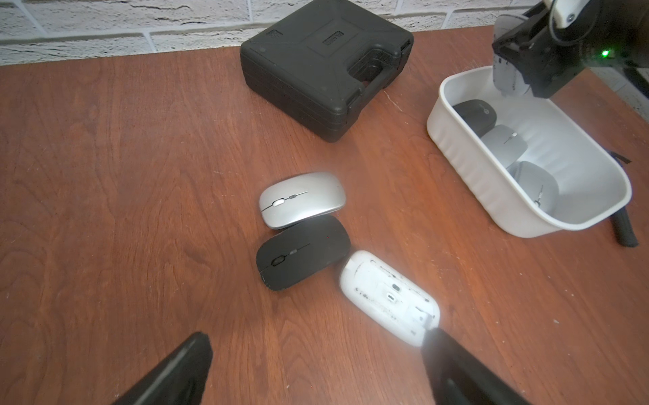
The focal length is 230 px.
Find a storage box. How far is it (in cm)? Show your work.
Location: (562, 149)
Opposite edges: (479, 201), (562, 112)
Apparent size = √((562 - 479)² + (201 - 112)²) = 122 px
True size ≈ 17.8 cm
Distance from the camera = focal length · true size / apparent size = 230 · 17.8 / 122 = 33.6 cm
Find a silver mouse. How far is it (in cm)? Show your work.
Location: (307, 196)
Opposite edges: (261, 211), (341, 184)
Apparent size = √((341 - 261)² + (211 - 184)²) = 84 px
True size ≈ 10.7 cm
Distance from the camera = focal length · true size / apparent size = 230 · 10.7 / 84 = 29.3 cm
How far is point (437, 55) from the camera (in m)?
0.479
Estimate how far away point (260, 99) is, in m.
0.379
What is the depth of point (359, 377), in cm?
23.0
